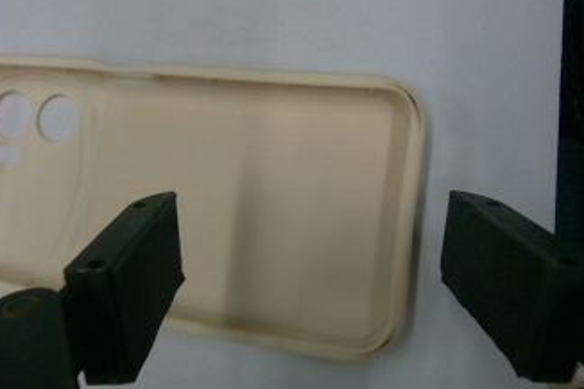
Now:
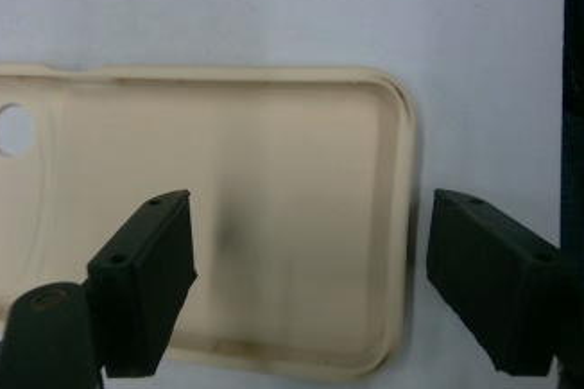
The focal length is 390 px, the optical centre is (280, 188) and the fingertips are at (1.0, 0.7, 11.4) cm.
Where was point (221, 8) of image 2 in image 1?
[253, 17]
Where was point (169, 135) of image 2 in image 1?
[199, 130]
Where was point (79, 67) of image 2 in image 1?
[123, 63]
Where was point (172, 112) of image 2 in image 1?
[204, 108]
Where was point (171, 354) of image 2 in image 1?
[186, 328]
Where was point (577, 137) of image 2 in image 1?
[579, 161]
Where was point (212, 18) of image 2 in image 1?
[244, 26]
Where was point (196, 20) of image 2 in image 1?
[230, 27]
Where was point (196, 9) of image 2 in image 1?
[230, 18]
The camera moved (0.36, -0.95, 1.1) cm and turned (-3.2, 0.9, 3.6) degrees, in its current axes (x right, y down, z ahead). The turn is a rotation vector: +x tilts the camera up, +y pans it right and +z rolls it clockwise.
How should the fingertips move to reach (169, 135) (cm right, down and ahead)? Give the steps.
Match in image 1: (199, 130)
Lens distortion: small
Without the rotation = (199, 130) rotated by (3.2, -0.9, -3.6) degrees = (188, 113)
Parallax in y = 113 - 135 = -22 px
Pixels from centre = 113 - 188 = -75 px
Depth = (focal length · move down - pixels from centre · move ahead) / parallax = (390 · (-0.95) - (-75) · 1.1) / (-22) = (-370.5 - (-82.5)) / (-22) = -288 / (-22) = 13.1 cm
Right of the camera = (x - centre x) · depth / focal length = (169 - 280) · 13.1 / 390 = -3.7 cm
Down from the camera = (y - centre y) · depth / focal length = (135 - 188) · 13.1 / 390 = -1.8 cm
From the fingertips = (right, down, depth) - fingertips = (-3.7, -1.8, 13.1) - (1.0, 0.7, 11.4) = (-4.7, -2.5, 1.7) cm
Is that point where the fingertips would close? no
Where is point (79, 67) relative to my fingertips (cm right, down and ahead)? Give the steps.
Match in image 1: (123, 63)
Lens distortion: small
Without the rotation = (123, 63) rotated by (3.2, -0.9, -3.6) degrees = (104, 48)
Parallax in x = 104 - 79 = 25 px
Pixels from centre = 104 - 280 = -176 px
Depth = (focal length · move right - pixels from centre · move ahead) / parallax = (390 · 0.36 - (-176) · 1.1) / 25 = (140.4 - (-193.6)) / 25 = 334 / 25 = 13.4 cm
Right of the camera = (x - centre x) · depth / focal length = (79 - 280) · 13.4 / 390 = -6.9 cm
Down from the camera = (y - centre y) · depth / focal length = (67 - 188) · 13.4 / 390 = -4.2 cm
From the fingertips = (right, down, depth) - fingertips = (-6.9, -4.2, 13.4) - (1.0, 0.7, 11.4) = (-7.9, -4.9, 2.0) cm
Is that point where the fingertips would close? no
